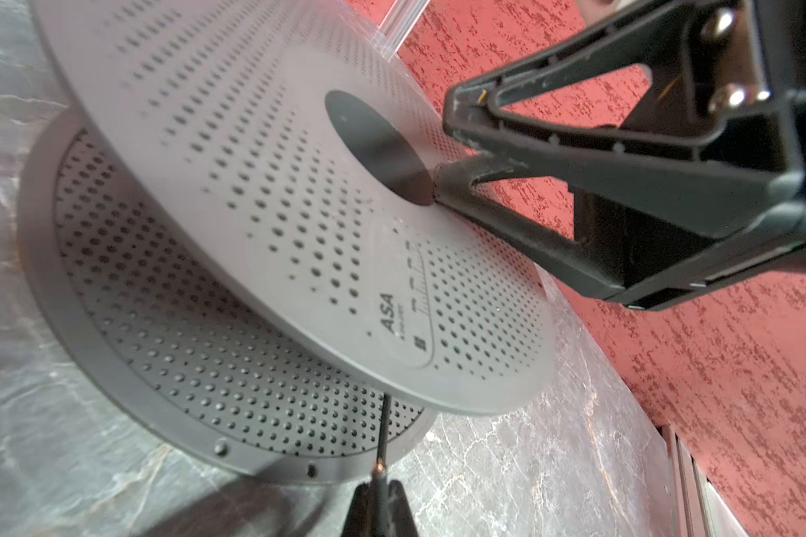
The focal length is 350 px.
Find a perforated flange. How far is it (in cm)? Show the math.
Location: (193, 364)
Endpoints: (21, 188), (338, 479)
Span in pixels = √((338 - 21)² + (479 - 188)²) = 430 px
Actual span ≈ 13.3 cm
Distance from the camera = focal length · actual span / span in pixels = 350 · 13.3 / 430 = 10.8 cm
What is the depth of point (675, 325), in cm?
45.2
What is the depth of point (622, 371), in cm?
49.5
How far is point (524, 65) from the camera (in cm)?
10.3
